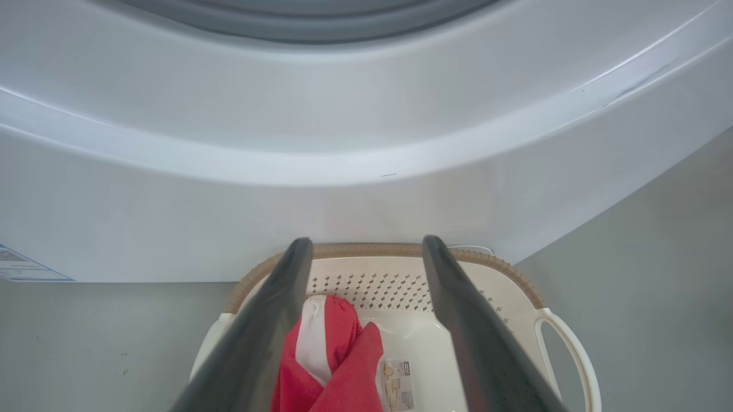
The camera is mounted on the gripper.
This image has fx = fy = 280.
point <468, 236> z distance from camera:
31.9 cm
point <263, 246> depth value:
27.7 cm
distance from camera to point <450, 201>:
25.8 cm
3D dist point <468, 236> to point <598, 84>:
18.7 cm
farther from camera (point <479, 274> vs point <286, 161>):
point <479, 274>
